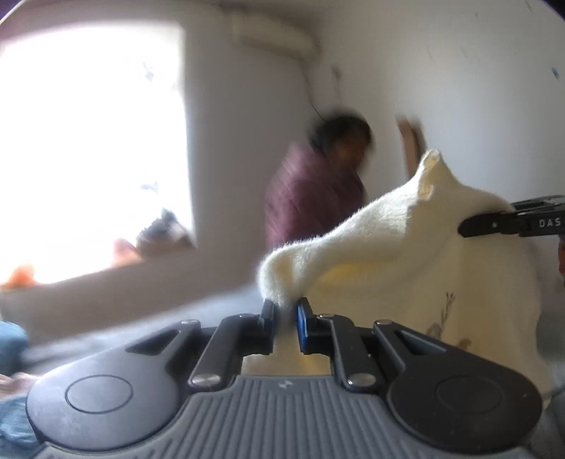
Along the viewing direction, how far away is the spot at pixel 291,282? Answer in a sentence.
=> The photo places the spot at pixel 291,282 at a depth of 0.13 m.
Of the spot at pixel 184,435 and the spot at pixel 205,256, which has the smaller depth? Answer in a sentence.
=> Between the spot at pixel 184,435 and the spot at pixel 205,256, the one closer to the camera is the spot at pixel 184,435.
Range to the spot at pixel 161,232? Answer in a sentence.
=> The photo places the spot at pixel 161,232 at a depth of 1.72 m.
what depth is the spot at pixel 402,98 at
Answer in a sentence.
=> The spot at pixel 402,98 lies at roughly 1.58 m from the camera.
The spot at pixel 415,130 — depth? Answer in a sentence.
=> The scene depth at the spot at pixel 415,130 is 1.56 m.
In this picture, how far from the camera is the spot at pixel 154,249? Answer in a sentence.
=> The spot at pixel 154,249 has a depth from the camera of 1.57 m.
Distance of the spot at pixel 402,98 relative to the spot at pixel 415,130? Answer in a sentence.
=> The spot at pixel 402,98 lies at a distance from the spot at pixel 415,130 of about 0.27 m.
